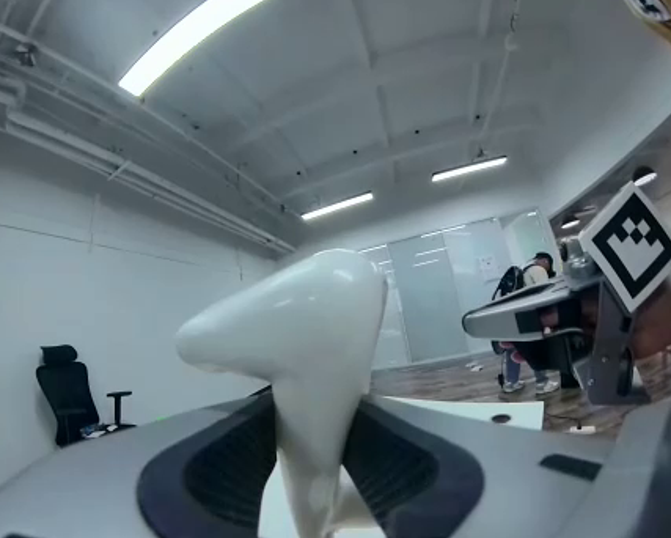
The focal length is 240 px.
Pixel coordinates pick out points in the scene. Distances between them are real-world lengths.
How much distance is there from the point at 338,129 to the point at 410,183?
2.287 metres

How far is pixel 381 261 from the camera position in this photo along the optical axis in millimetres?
4915

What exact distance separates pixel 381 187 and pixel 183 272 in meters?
4.352

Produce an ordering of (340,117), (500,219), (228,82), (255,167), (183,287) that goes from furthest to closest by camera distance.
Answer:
1. (500,219)
2. (255,167)
3. (340,117)
4. (183,287)
5. (228,82)

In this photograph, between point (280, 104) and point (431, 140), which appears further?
point (431, 140)

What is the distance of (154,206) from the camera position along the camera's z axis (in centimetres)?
252.7

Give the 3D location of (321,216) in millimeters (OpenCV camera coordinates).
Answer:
(-319, -1236, 5501)

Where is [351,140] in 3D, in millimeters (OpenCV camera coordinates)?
(297, -2174, 3819)

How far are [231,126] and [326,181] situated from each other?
1.967m

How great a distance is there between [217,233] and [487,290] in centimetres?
504.3

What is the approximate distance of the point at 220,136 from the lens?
2.933 meters

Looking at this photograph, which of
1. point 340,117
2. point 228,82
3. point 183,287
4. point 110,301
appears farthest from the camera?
point 340,117

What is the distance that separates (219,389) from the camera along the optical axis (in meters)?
2.824

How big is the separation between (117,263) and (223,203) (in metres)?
2.058

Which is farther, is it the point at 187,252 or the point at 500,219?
the point at 500,219

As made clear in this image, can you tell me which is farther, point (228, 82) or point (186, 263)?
point (186, 263)

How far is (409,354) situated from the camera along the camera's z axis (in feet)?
14.438

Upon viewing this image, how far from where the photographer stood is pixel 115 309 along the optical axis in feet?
5.765

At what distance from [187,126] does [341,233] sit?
141.76 inches

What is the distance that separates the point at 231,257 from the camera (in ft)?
12.789

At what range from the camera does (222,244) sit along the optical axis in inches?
147.15

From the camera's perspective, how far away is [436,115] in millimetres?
3542

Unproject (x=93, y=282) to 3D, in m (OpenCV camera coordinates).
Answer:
(-2.277, 0.086, 1.586)
